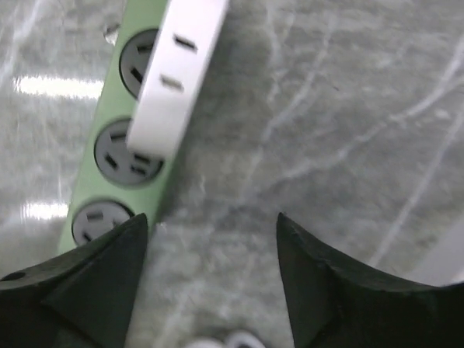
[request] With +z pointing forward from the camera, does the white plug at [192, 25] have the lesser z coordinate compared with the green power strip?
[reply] Yes
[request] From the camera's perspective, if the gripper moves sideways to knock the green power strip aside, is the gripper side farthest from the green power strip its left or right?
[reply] Right
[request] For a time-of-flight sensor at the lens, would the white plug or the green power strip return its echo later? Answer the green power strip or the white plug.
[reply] The green power strip
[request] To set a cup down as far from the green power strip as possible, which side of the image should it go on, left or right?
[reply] Right
